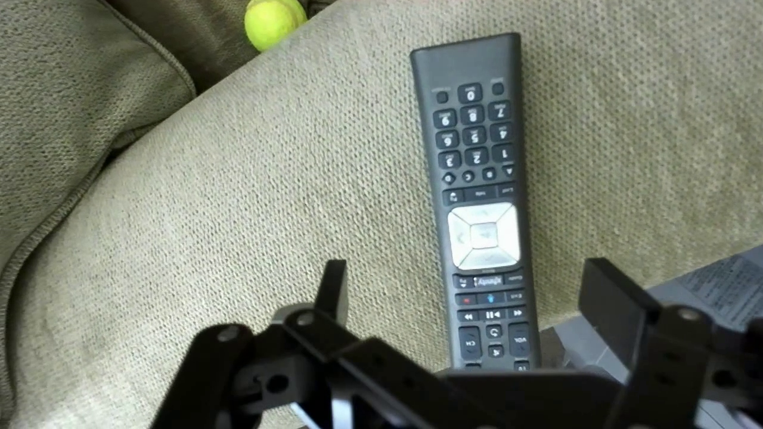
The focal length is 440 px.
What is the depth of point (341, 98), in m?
0.248
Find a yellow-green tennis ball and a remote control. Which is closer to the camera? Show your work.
Yellow-green tennis ball: at (274, 16), depth ≈ 40.3 cm
Remote control: at (467, 78), depth ≈ 19.7 cm
Comparison: 19.7 < 40.3
Closer to the camera: remote control
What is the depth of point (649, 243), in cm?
24.2
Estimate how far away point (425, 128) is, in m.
0.207
